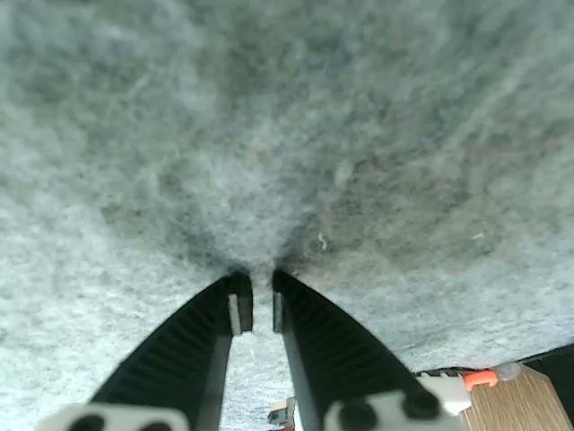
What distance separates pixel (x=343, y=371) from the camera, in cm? 9.0 centimetres.
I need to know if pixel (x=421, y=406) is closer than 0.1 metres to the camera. Yes.
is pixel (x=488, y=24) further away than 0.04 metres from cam Yes.
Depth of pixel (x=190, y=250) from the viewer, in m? 0.121 metres.
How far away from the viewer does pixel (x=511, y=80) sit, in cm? 8.3 centimetres.
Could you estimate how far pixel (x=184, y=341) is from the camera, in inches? 3.9 inches.
